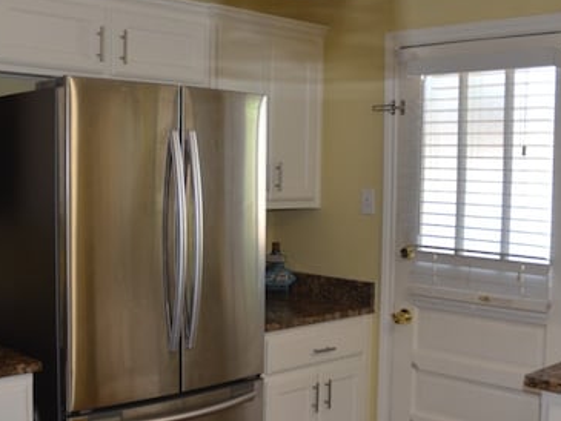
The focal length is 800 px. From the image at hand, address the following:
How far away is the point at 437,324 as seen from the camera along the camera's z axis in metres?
3.40

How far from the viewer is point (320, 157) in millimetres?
3756

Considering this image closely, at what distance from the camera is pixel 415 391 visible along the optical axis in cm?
347

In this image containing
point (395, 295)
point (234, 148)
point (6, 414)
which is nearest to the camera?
point (6, 414)

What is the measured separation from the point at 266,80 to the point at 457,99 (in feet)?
2.66

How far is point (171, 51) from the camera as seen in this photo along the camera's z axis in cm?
314

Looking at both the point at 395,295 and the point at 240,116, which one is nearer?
the point at 240,116

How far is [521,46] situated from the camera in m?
3.09

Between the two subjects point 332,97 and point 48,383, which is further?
point 332,97

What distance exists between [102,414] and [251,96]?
47.5 inches

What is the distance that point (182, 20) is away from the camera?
3163 mm

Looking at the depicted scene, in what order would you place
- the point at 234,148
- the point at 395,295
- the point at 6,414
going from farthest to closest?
the point at 395,295 > the point at 234,148 > the point at 6,414

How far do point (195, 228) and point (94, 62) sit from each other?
0.76m

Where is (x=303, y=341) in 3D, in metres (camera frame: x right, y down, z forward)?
(0.09, 0.53, 3.22)

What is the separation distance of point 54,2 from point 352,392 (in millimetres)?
2002

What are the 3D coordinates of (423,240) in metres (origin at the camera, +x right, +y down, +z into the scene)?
(0.60, 0.13, 3.41)

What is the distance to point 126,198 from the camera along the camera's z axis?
2519 mm

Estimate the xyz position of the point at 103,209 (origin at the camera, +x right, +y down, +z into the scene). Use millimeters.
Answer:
(-547, -2, 2468)

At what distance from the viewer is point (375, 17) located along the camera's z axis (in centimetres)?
357

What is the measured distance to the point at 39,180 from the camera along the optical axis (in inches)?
98.1

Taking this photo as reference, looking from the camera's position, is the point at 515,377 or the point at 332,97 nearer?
the point at 515,377

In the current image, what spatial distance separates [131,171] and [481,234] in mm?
1453

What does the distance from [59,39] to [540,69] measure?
1757mm
